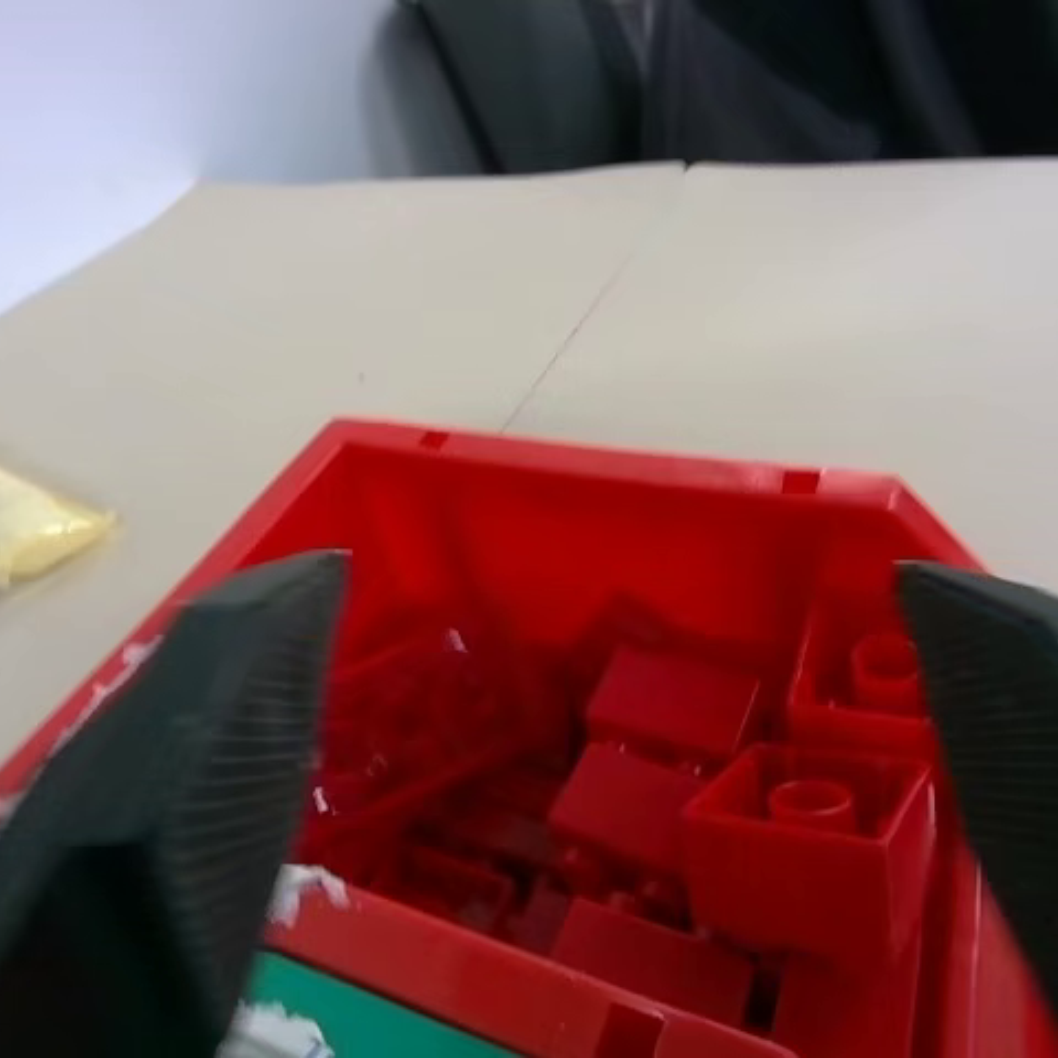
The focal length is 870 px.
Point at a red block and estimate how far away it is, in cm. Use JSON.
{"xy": [684, 970], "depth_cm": 15.4}
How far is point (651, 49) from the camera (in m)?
0.80
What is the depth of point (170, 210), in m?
0.69
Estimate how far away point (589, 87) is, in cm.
86.0
